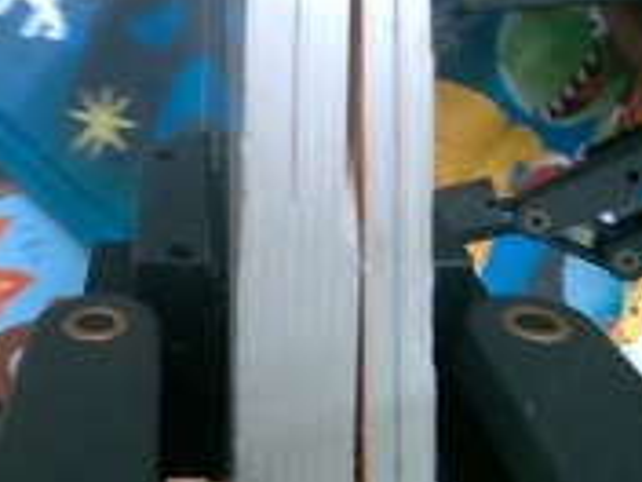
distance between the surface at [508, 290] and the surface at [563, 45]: 81 mm
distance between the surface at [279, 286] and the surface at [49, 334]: 22 mm
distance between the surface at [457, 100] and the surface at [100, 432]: 205 mm
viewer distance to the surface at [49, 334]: 72 mm
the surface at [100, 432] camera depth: 60 mm
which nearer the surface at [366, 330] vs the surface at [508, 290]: the surface at [366, 330]
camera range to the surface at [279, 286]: 70 mm
